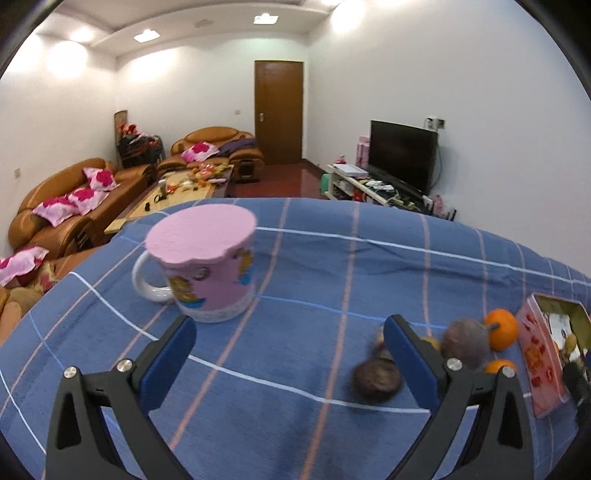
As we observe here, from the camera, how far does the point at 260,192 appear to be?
2.796 metres

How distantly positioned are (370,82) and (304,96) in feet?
6.951

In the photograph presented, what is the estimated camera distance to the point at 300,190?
9.532 feet

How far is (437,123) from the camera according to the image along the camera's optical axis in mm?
1119

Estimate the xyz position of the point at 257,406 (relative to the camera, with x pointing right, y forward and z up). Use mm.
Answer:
(-22, 131, -107)

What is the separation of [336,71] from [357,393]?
11.142 ft

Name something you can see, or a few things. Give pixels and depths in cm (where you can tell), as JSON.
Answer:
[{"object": "dark fruits", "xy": [376, 378], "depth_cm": 12.8}, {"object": "pink lidded mug", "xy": [207, 264], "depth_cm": 15.9}, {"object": "orange", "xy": [501, 329]}]

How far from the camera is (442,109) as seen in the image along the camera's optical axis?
41.34 inches

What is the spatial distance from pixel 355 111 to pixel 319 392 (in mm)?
2744

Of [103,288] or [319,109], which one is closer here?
[103,288]

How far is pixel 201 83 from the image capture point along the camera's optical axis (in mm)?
2876

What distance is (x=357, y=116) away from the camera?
83.87 inches

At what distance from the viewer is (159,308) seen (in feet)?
0.674

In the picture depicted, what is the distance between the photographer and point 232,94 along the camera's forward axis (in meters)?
3.138

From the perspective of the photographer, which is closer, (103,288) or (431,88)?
(103,288)

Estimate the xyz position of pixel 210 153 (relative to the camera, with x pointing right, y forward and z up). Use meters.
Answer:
(-1.117, 2.868, 1.417)

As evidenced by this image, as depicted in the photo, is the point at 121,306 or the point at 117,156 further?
the point at 117,156

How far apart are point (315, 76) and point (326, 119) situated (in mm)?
992
